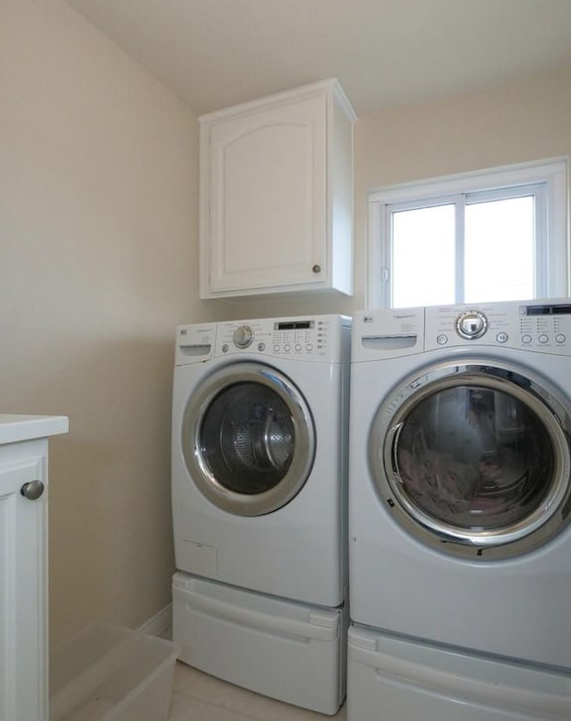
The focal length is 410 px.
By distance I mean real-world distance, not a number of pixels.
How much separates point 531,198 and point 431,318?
1141 millimetres

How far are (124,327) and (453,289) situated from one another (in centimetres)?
150

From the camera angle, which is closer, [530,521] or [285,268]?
[530,521]

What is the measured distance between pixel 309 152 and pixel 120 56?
828 mm

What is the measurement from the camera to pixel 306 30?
4.91 ft

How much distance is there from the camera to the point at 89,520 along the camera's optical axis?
4.79ft

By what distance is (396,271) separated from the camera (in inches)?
82.9

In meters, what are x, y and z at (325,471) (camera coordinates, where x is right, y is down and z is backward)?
(0.13, 0.35, -1.29)

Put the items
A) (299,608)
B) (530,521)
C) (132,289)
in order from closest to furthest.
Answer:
1. (530,521)
2. (299,608)
3. (132,289)

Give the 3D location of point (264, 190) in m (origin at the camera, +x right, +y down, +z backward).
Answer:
(-0.10, -0.79, -1.89)

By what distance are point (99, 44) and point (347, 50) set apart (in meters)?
0.94

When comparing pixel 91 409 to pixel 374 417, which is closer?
pixel 374 417

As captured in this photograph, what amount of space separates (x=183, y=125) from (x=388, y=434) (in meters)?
1.73

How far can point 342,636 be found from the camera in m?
1.33

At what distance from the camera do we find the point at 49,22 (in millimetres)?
1343

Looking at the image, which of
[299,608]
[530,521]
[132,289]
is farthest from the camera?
[132,289]

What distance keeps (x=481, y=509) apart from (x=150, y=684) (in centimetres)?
111

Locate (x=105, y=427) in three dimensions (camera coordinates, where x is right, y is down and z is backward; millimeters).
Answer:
(-676, 251, -1528)

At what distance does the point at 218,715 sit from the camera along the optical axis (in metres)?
1.35

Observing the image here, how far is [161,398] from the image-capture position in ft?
5.91

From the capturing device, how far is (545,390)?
105 centimetres

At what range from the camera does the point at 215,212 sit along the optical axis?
202cm

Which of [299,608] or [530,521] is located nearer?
[530,521]
